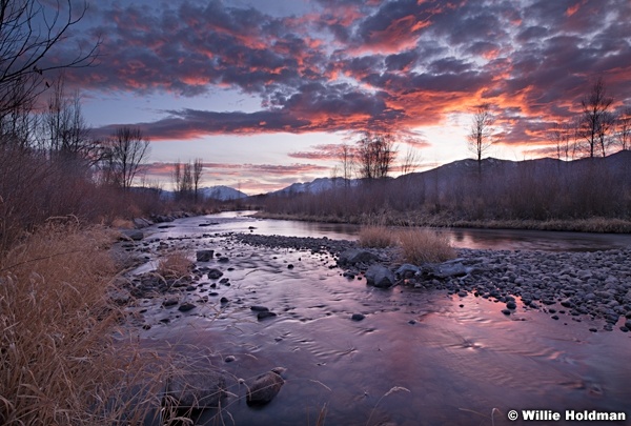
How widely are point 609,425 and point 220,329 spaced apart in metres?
4.35

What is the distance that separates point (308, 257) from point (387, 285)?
4.34 m

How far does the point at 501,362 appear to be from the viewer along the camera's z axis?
148 inches

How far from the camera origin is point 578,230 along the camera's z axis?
17.2 metres

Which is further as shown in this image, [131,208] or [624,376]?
[131,208]

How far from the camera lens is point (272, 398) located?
10.1 ft

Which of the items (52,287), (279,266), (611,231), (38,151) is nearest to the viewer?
(52,287)

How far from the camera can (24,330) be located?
7.20ft

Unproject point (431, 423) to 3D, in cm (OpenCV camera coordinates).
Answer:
(98, 177, 275)

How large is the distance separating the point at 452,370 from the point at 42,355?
3.67 metres

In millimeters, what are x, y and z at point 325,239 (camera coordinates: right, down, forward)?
(474, 1247, 15500)

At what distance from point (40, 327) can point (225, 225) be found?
2607 cm

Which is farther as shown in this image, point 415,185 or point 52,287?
point 415,185

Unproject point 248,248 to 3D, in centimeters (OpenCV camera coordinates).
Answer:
(-271, 145, 1325)

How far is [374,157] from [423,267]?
33637 millimetres

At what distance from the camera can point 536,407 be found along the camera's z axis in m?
2.97

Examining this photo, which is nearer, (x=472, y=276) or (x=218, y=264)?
(x=472, y=276)

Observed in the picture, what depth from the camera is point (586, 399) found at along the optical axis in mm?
3045

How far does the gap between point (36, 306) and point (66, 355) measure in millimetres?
452

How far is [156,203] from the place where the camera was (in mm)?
36188

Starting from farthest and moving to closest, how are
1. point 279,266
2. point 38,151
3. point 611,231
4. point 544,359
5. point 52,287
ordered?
point 611,231
point 279,266
point 38,151
point 544,359
point 52,287

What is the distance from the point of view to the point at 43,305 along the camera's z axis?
2.77m

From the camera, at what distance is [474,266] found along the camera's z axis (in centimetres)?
796
